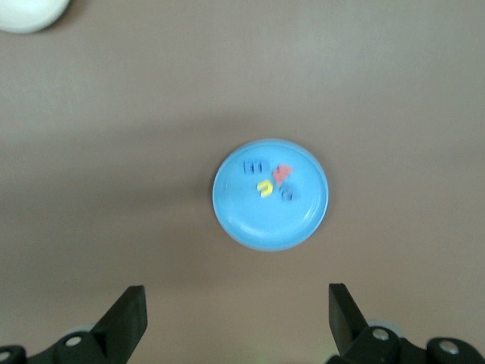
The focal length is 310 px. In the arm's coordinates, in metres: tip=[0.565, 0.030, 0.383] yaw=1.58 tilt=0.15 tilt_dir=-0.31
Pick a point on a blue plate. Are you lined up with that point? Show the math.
Blue plate: pixel (270, 190)
Where the gripper would land: (260, 153)
Offset right in the picture ~ 0.016 m
Offset up in the picture ~ -0.065 m
Picture right, in the arm's axes = (cos(yaw), sin(yaw)) = (cos(1.58), sin(1.58)) = (-0.009, 1.000)
Picture up, in the arm's axes = (-sin(yaw), cos(yaw)) = (-1.000, -0.009)
Move = offset right * picture right + offset up * picture up = 0.016 * (-0.009, 1.000) + (-0.065) * (-1.000, -0.009) = (0.065, 0.017) m
New position = tip + move = (0.565, 0.030) + (0.065, 0.017) = (0.630, 0.047) m
Distance to move = sqrt(0.065**2 + 0.017**2) = 0.067 m
Lined up (within 0.02 m)? 0.067 >= 0.02, so no
